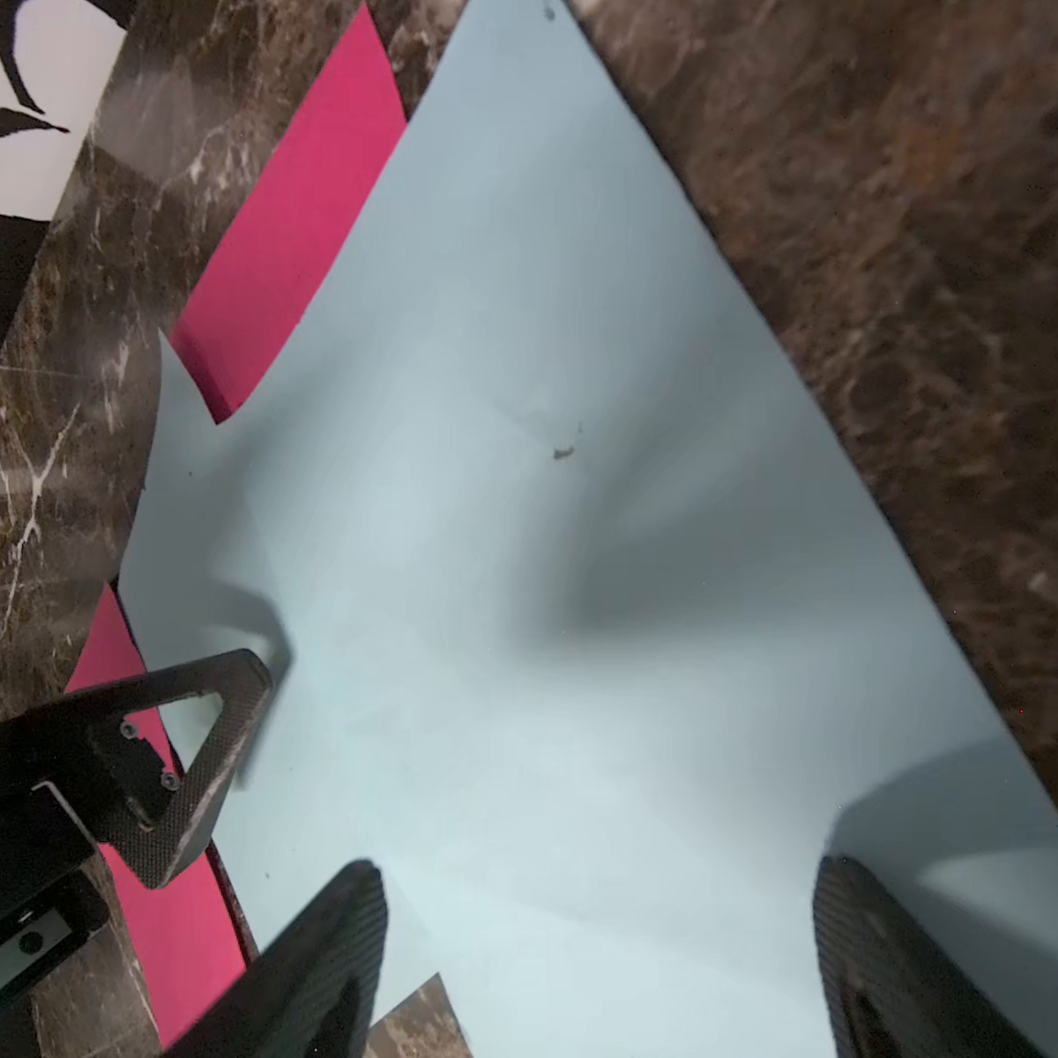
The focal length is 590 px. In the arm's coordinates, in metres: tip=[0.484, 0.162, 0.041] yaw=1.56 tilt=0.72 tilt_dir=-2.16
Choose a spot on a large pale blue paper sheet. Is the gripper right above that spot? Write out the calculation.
Large pale blue paper sheet: at (528, 523)
Going straight down, the gripper lands at: (665, 821)
Offset right in the image ≈ -0.033 m
Offset up in the image ≈ 0.052 m
Image right, in the arm's axes = (cos(yaw), sin(yaw)) = (cos(1.56), sin(1.56)) = (0.011, 1.000)
Image up, in the arm's axes = (-sin(yaw), cos(yaw)) = (-1.000, 0.011)
Move = offset right × image right + offset up × image up = -0.033 × (0.011, 1.000) + 0.052 × (-1.000, 0.011) = (-0.052, -0.032) m
New position = tip + move = (0.484, 0.162) + (-0.052, -0.032) = (0.432, 0.130) m
Length of the move = √((-0.052)² + (-0.032)²) = 0.061 m
Lined up (within 0.02 m)? 0.061 ≥ 0.02, so no
